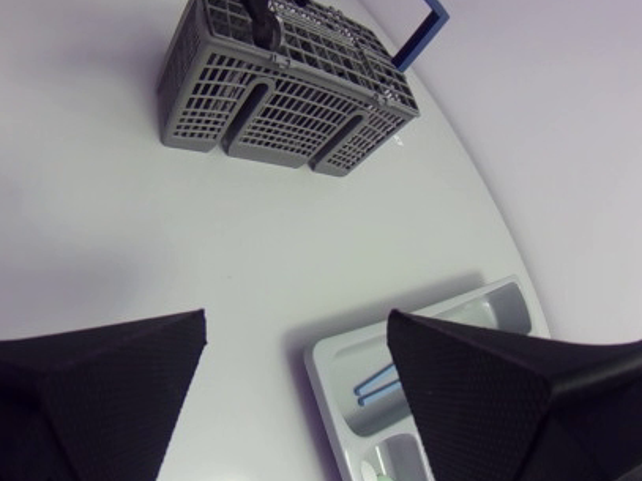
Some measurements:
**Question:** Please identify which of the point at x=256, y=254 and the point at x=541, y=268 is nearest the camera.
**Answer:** It's the point at x=256, y=254.

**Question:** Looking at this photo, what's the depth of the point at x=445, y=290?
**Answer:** I'd estimate 433mm.

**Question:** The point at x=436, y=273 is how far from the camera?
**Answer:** That's 436mm.

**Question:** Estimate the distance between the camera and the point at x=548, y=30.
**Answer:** 524mm.

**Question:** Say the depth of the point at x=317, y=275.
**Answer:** Roughly 321mm.

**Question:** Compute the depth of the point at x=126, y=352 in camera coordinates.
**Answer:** The point at x=126, y=352 sits about 62mm away.

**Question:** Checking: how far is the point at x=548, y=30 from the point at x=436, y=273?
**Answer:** That's roughly 566mm.

